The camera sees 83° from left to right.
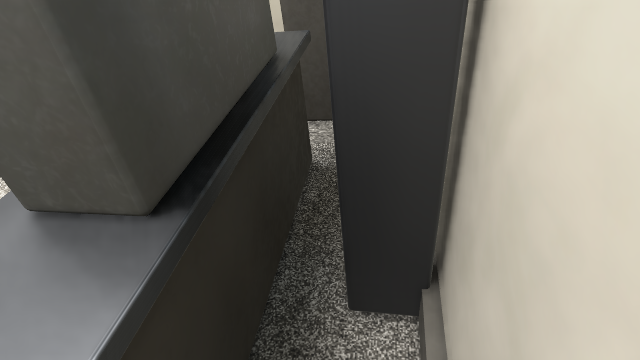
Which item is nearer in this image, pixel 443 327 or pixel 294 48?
pixel 443 327

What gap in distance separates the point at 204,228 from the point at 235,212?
199mm

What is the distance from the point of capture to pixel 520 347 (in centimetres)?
49.7

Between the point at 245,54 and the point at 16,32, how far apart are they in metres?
0.767

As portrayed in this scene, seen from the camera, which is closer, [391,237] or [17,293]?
[17,293]

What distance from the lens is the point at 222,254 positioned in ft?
3.542

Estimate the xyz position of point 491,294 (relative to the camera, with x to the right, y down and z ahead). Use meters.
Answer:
(0.301, 0.201, 0.641)

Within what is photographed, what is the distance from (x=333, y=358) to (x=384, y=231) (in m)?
0.519

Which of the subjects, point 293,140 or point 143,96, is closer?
point 143,96

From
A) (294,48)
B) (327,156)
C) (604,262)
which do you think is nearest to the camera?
(604,262)

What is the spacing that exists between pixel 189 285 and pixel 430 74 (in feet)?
2.503

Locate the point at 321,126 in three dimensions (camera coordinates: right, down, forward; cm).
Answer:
(1.1, -39.2, 267.7)

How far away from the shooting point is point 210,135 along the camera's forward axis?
1.038 metres

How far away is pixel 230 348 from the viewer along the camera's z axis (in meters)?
1.150

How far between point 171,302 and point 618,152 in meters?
0.842

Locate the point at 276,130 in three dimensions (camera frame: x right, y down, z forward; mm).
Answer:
(-186, -212, 1565)

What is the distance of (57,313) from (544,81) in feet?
2.633

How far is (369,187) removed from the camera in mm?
1045

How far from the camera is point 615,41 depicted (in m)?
0.301

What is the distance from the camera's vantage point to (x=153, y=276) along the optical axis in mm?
668

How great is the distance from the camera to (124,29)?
2.272ft

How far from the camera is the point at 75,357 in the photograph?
541 mm

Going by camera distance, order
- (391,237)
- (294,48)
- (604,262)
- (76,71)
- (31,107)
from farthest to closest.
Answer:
(294,48) → (391,237) → (31,107) → (76,71) → (604,262)
